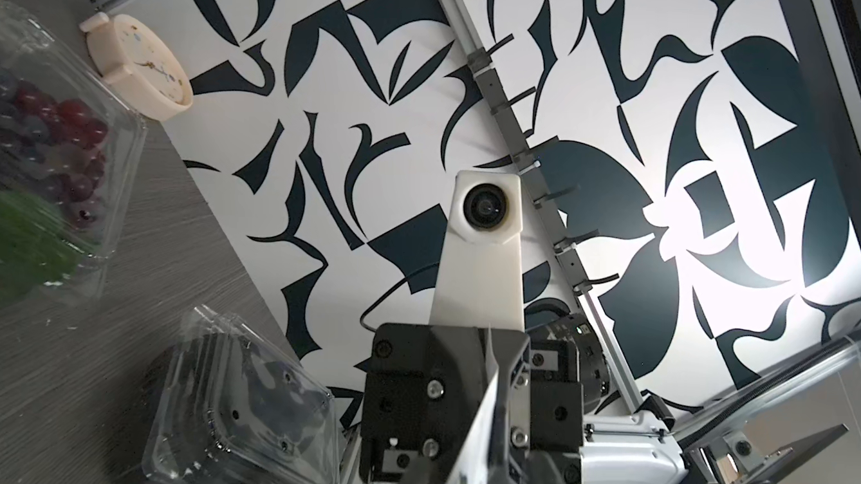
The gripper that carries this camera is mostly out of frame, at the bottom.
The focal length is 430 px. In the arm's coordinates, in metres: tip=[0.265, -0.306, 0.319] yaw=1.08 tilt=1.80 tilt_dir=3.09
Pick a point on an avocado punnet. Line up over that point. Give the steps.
Avocado punnet: at (238, 432)
Spot straight below the gripper: below the image
Error right in the image ≈ -0.012 m
Error up in the image ≈ 0.259 m
Image right, in the arm's axes = (cos(yaw), sin(yaw)) = (cos(1.08), sin(1.08)) = (0.471, 0.882)
Image up, in the arm's axes = (-sin(yaw), cos(yaw)) = (-0.882, 0.471)
Move = error right × image right + error up × image up = -0.012 × (0.471, 0.882) + 0.259 × (-0.882, 0.471) = (-0.234, 0.111) m
Goal = tip + move = (0.265, -0.306) + (-0.234, 0.111) = (0.031, -0.195) m
Distance to move = √((-0.234)² + 0.111²) = 0.259 m
Lined up to begin with (within 0.02 m)? 0.259 ≥ 0.02, so no
